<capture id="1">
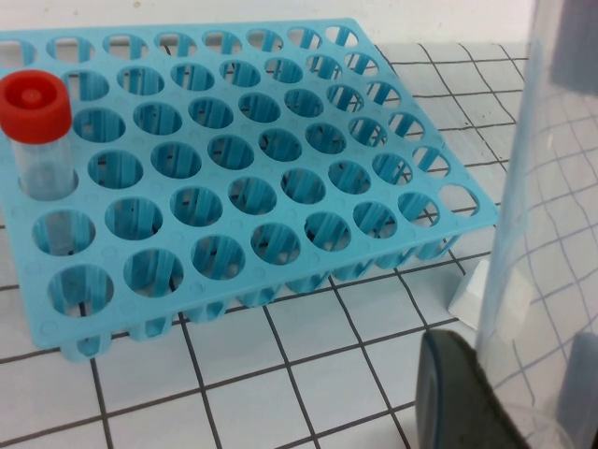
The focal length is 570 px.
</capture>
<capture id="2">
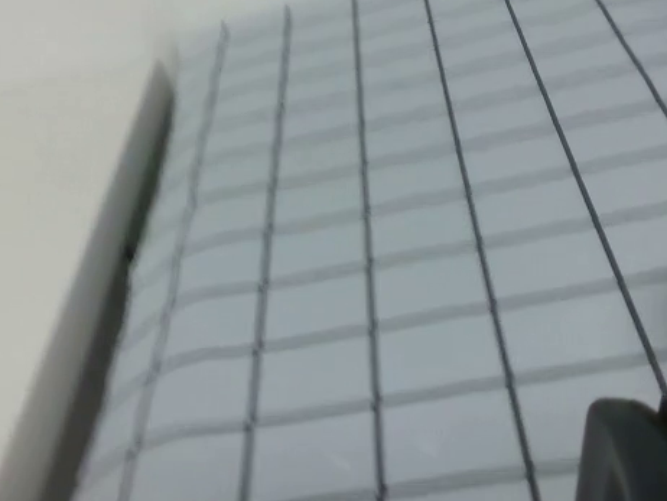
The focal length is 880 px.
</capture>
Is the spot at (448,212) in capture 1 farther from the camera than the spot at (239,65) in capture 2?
no

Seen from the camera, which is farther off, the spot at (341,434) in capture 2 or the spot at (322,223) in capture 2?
the spot at (322,223) in capture 2

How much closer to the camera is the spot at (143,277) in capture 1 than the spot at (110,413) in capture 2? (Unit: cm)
5.7 cm

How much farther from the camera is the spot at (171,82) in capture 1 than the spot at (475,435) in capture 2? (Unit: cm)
6.8 cm

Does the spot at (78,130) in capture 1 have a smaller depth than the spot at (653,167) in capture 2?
yes

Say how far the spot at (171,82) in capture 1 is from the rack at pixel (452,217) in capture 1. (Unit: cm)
19.8 cm

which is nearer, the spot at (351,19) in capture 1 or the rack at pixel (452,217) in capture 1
the rack at pixel (452,217) in capture 1

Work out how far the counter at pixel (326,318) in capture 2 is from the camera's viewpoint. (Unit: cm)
36.2 cm

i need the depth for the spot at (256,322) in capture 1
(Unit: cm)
33.1 cm

